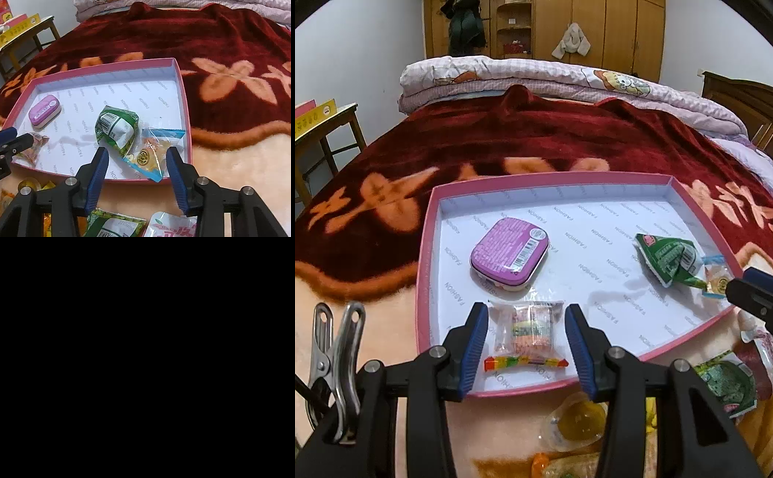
**Determine whether the spot at pixel 245,3 or the spot at pixel 72,87 is closer to the camera.**
the spot at pixel 72,87

**Need the farther of the spot at pixel 130,223 and the spot at pixel 64,16 from the camera.**
the spot at pixel 64,16

**How much distance separates the camera from the spot at pixel 116,233 (metres)?**
0.102 m

**Quick one: depth of the spot at pixel 140,63 (metres)?**
0.232 m

**what depth is the spot at pixel 93,32 at
Give it in metres.**
0.508 m

